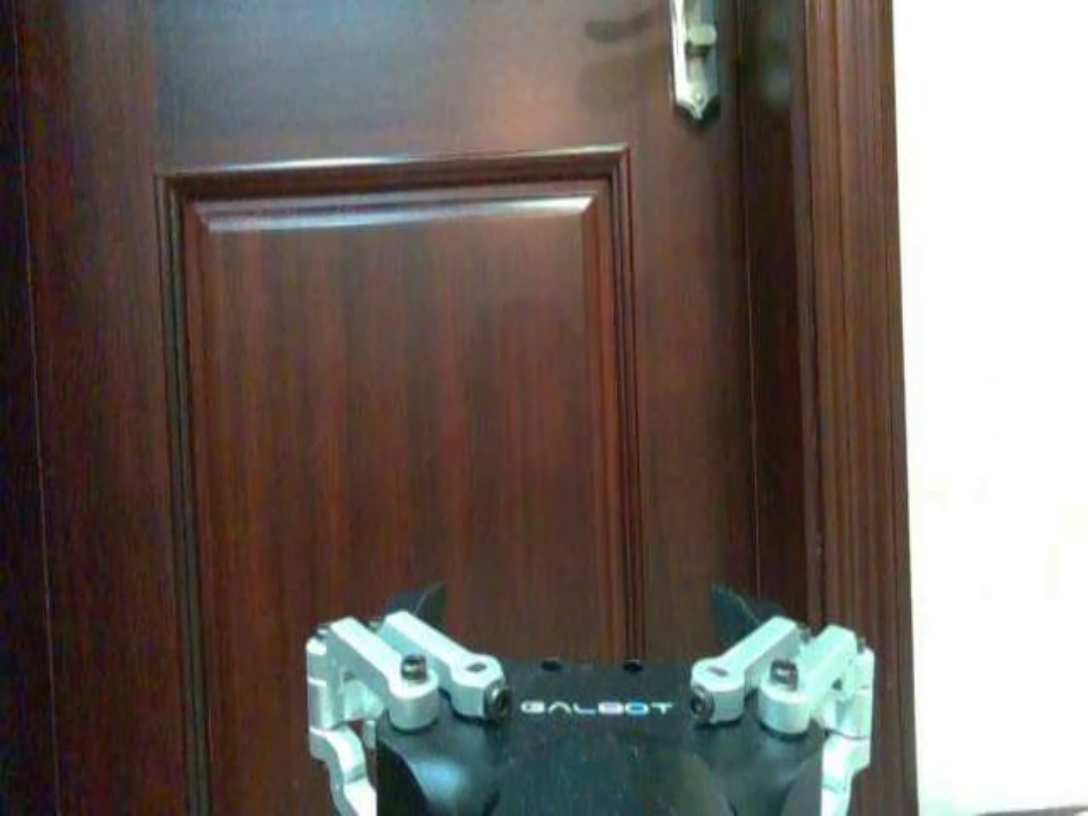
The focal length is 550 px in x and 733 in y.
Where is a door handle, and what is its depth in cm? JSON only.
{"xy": [701, 63], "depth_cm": 53.2}
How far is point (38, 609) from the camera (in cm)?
49.3
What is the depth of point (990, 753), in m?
0.450
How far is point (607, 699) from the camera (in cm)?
12.8
